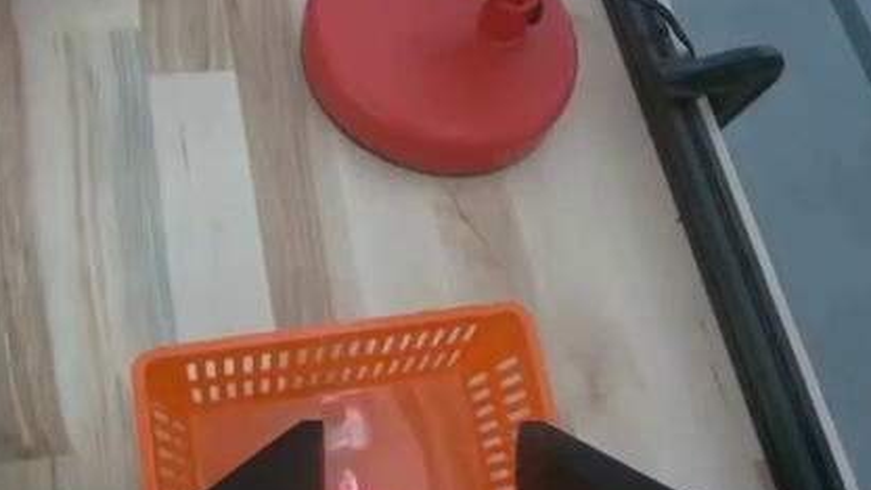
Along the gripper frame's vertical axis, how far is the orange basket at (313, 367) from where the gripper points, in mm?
It's 57 mm down.
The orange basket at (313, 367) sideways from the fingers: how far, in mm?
Just about 30 mm left.
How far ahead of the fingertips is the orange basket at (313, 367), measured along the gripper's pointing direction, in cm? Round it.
Something like 16 cm.
